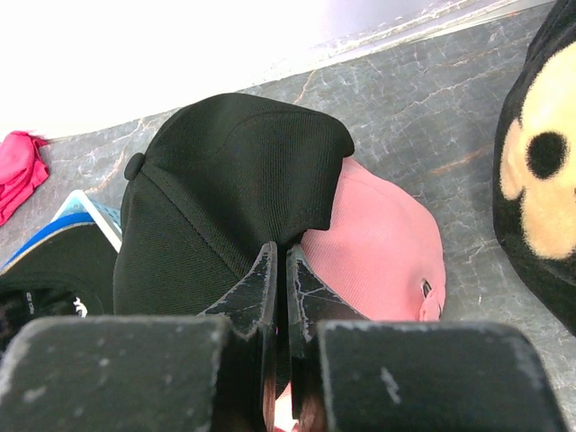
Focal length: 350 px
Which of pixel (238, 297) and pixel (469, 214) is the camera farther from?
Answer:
Pixel (469, 214).
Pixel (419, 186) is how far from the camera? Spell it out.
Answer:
Three hundred sixty-eight millimetres.
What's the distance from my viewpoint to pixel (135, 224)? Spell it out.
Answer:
One hundred seventy-six millimetres.
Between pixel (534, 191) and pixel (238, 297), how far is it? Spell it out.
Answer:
One hundred eighty-five millimetres.
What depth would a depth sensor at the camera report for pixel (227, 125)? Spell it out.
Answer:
One hundred eighty-six millimetres.
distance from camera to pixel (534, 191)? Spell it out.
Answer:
One hundred ninety-three millimetres.
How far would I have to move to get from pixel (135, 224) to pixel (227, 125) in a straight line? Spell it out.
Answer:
Sixty-nine millimetres.
